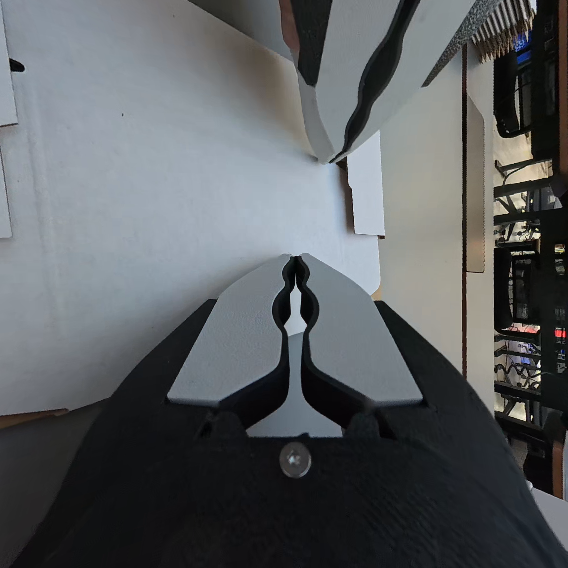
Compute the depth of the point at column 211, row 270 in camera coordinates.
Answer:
123mm
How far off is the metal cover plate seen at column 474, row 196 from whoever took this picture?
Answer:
386mm
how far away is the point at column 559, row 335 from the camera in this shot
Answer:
1236mm
